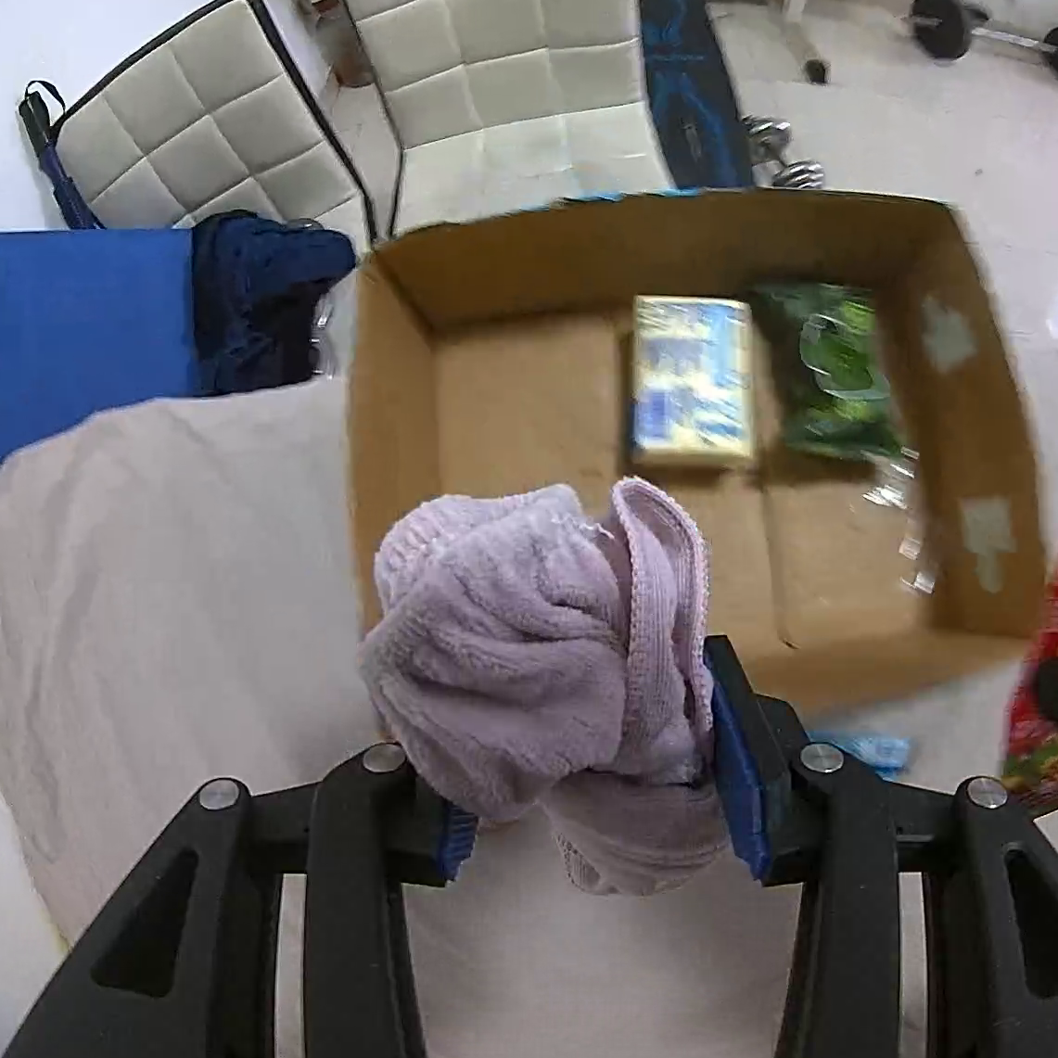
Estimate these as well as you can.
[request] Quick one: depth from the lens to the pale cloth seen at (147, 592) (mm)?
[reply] About 341 mm.
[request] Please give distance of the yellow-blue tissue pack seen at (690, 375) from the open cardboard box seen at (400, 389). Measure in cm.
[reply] About 15.9 cm.
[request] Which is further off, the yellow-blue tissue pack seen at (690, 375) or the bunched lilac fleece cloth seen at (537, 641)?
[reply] The yellow-blue tissue pack.
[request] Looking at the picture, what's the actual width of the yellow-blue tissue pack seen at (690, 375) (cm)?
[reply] About 6.6 cm.
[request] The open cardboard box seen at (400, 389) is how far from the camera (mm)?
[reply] About 300 mm.
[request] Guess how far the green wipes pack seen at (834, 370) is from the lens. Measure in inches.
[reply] About 11.7 in.
